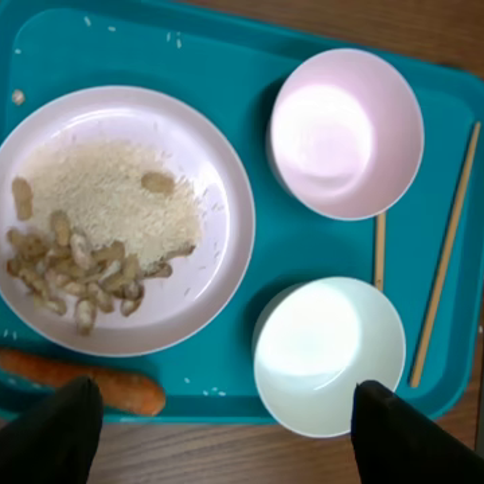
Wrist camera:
Suppose the round plate seen at <136, 114> gets bumped rightward in the photo. Does that move it toward the centre?
yes
If this photo were printed mirror-reversed across a two-page spread, which page would the pale-pink bowl seen at <344, 125> be on, right or left?
left
Does the orange carrot lie within pixel columns width / 2 to width?
no
As the wrist camera sees it, which direction, right or left, takes the gripper away from contact with the orange carrot?
right
